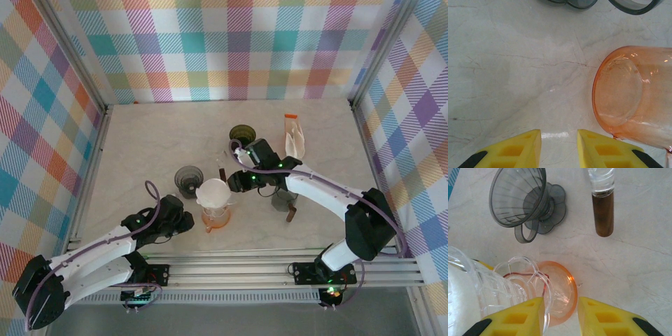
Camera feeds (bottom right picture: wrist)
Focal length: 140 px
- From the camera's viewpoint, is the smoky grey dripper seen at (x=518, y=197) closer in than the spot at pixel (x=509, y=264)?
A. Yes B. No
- A. Yes
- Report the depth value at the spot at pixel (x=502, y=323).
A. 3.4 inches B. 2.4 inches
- B. 2.4 inches
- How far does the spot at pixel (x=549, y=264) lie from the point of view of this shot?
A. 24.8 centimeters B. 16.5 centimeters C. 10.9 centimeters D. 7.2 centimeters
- A. 24.8 centimeters
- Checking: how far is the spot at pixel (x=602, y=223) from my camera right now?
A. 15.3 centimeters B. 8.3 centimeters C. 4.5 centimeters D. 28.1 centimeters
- A. 15.3 centimeters
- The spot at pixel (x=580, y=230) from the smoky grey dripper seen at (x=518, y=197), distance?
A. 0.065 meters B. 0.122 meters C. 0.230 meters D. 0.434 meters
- B. 0.122 meters
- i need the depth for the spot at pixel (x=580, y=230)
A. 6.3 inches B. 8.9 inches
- B. 8.9 inches
